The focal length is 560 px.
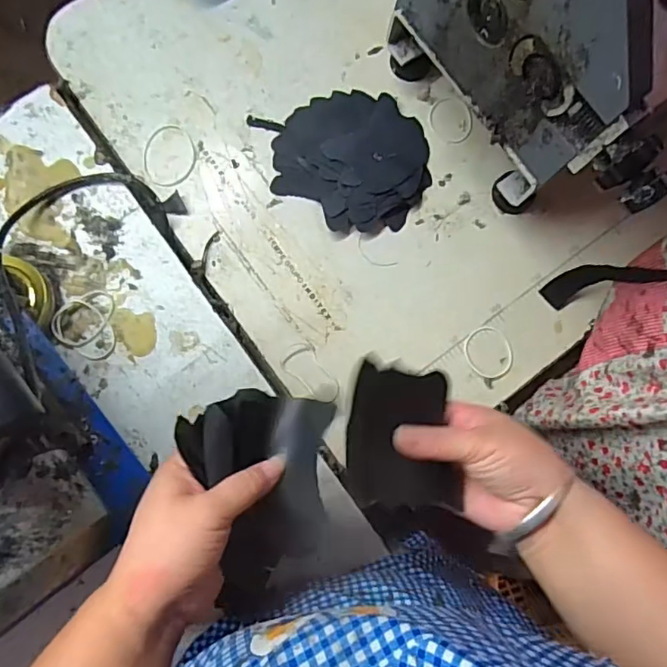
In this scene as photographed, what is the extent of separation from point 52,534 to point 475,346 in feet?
1.206

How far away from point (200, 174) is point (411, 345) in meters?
0.251

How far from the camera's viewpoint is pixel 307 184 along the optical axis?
0.515 metres

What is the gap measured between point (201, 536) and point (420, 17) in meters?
0.422

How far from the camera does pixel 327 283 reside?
1.675 ft

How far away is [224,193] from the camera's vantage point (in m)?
0.515

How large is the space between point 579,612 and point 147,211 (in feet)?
1.435

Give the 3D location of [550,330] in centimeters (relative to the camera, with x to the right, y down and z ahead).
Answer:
(20.5, -0.3, 52.7)

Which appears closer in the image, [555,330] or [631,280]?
[631,280]

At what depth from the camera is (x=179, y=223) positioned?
506mm

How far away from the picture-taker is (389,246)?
1.707 ft

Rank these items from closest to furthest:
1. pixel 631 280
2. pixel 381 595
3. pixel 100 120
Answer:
pixel 381 595 < pixel 631 280 < pixel 100 120

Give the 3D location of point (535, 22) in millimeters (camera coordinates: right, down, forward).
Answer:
(130, -201, 359)

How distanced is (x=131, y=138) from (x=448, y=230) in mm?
307

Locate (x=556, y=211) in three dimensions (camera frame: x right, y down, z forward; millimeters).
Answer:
(217, -119, 541)

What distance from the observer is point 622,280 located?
0.473m

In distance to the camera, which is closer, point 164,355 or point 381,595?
point 381,595

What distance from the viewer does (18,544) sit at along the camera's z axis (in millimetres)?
278

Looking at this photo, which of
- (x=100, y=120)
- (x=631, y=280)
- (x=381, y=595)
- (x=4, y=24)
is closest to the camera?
(x=381, y=595)

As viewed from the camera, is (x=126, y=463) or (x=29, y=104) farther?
(x=29, y=104)

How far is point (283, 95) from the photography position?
53.2cm

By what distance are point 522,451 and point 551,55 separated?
0.843ft

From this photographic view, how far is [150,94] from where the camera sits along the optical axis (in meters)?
0.522
